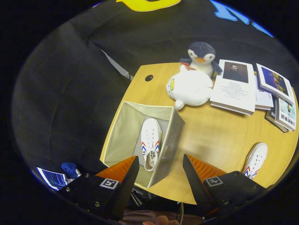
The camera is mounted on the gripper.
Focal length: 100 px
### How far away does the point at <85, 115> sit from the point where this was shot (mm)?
813 millimetres

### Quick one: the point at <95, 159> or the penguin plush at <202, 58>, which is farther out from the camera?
The point at <95, 159>

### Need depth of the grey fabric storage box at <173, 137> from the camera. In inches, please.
11.1 inches

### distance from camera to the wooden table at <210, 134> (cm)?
32.9 centimetres

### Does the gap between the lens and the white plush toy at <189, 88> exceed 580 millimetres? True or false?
False

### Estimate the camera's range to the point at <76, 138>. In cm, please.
74.8 centimetres

